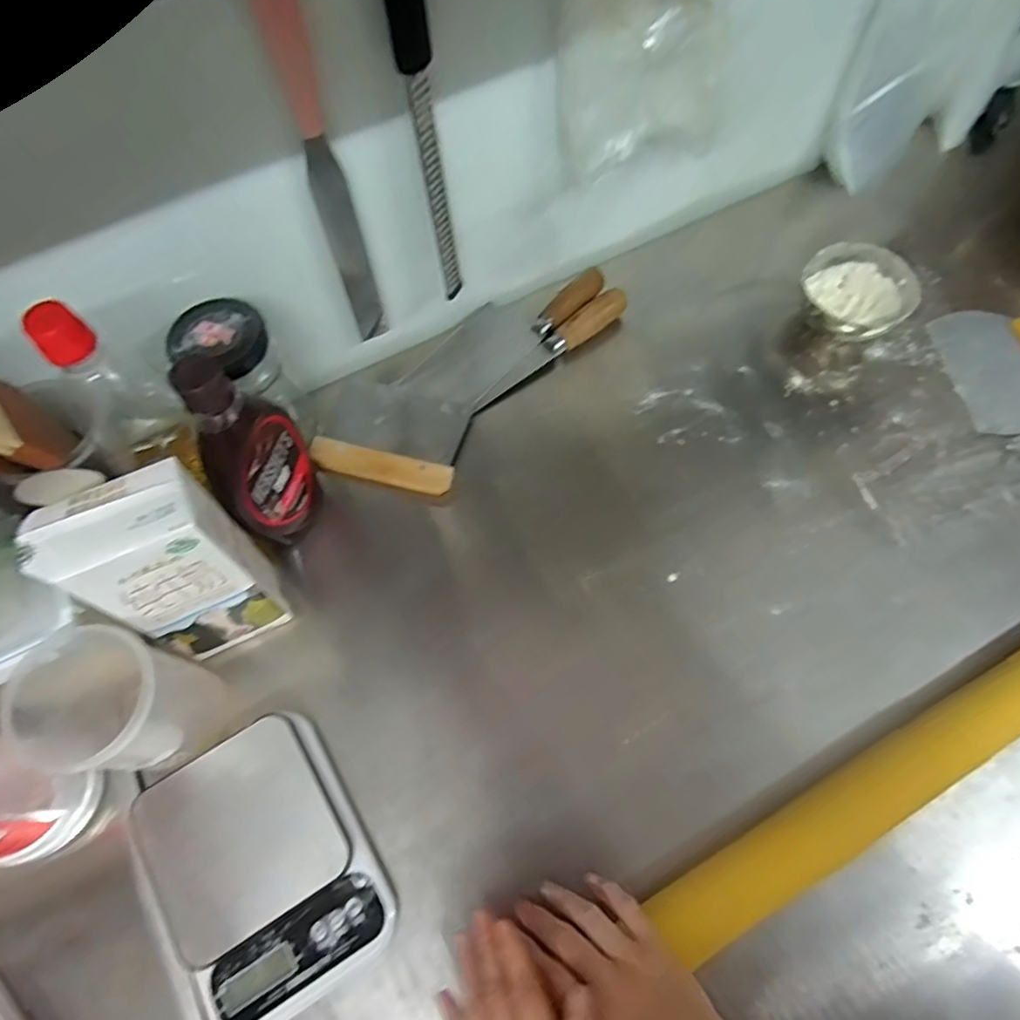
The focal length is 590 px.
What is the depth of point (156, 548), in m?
0.43
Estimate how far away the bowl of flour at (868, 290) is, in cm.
64.6
